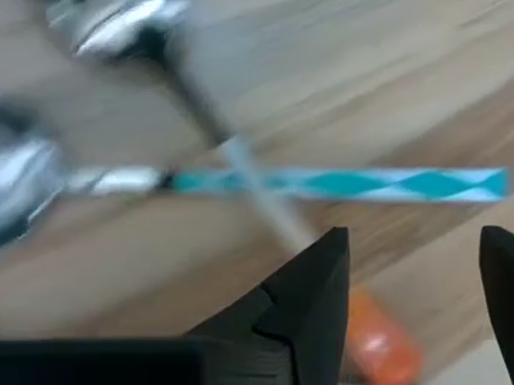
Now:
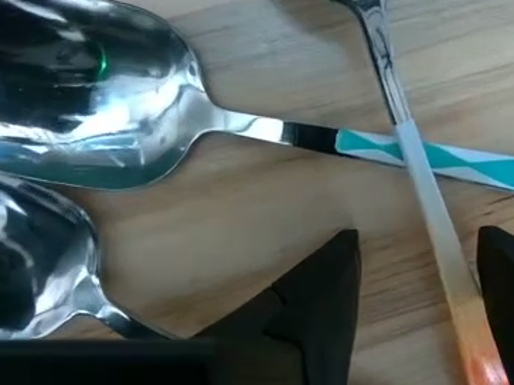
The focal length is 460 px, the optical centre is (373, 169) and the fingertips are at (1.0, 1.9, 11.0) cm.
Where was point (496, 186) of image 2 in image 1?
[323, 196]
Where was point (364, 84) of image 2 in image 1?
[192, 129]
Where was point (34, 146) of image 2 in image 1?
out of view
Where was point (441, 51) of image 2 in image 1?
[257, 93]
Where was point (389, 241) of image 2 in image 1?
[241, 255]
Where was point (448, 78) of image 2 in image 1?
[267, 114]
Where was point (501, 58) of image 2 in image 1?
[310, 91]
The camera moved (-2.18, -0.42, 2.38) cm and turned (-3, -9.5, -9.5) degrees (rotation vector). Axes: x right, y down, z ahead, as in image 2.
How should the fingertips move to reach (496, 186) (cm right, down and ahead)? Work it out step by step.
Match in image 1: (323, 196)
Lens distortion: small
With the camera's turn undone = (323, 196) rotated by (3, 9.5, 9.5) degrees = (397, 170)
Shift in x = 397 - 496 = -99 px
Pixels from centre = 397 - 373 = 24 px
Depth = (focal length * move right - pixels from centre * move ahead) / shift = (460 * (-2.18) - 24 * 2.38) / (-99) = (-1002.8 - 57.12) / (-99) = -1059.92 / (-99) = 10.7 cm
Right of the camera = (x - centre x) * depth / focal length = (496 - 373) * 10.7 / 460 = 2.9 cm
Down from the camera = (y - centre y) * depth / focal length = (186 - 169) * 10.7 / 460 = 0.4 cm
From the fingertips = (right, down, depth) - fingertips = (2.9, 0.4, 10.7) - (1.0, 1.9, 11.0) = (1.9, -1.5, -0.3) cm
Between the fingers? maybe
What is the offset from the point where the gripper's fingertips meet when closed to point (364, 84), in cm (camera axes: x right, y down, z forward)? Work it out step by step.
Match in image 1: (192, 129)
Lens distortion: small
With the camera's turn undone = (192, 129) rotated by (3, 9.5, 9.5) degrees = (285, 85)
Shift in x = 285 - 364 = -79 px
Pixels from centre = 285 - 373 = -88 px
Depth = (focal length * move right - pixels from centre * move ahead) / shift = (460 * (-2.18) - (-88) * 2.38) / (-79) = (-1002.8 - (-209.44)) / (-79) = -793.36 / (-79) = 10.0 cm
Right of the camera = (x - centre x) * depth / focal length = (364 - 373) * 10.0 / 460 = -0.2 cm
Down from the camera = (y - centre y) * depth / focal length = (84 - 169) * 10.0 / 460 = -1.8 cm
From the fingertips = (right, down, depth) - fingertips = (-0.2, -1.8, 10.0) - (1.0, 1.9, 11.0) = (-1.2, -3.7, -1.0) cm
Between the fingers? no
